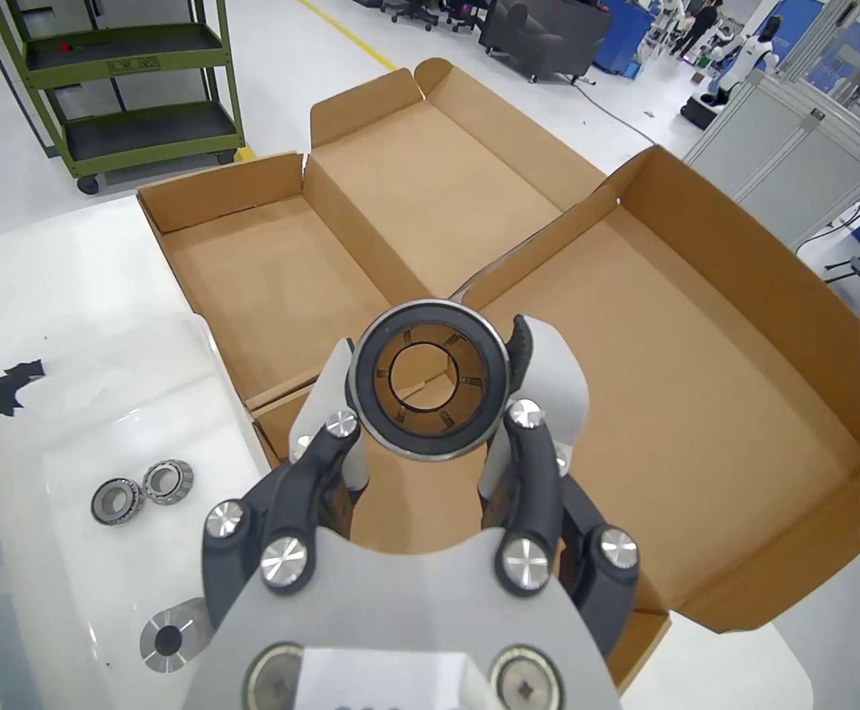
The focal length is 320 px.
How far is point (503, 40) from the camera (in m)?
2.382
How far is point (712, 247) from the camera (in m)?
0.246
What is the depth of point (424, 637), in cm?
4.9
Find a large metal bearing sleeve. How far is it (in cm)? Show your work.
Pixel: (443, 432)
Edges: (409, 457), (448, 301)
Size in the image = √((448 − 409)² + (457 − 301)²) = 161 px
Actual size ≈ 5.0 cm
Depth = focal length × actual size / size in the image = 320 × 5.0 / 161 = 9.9 cm
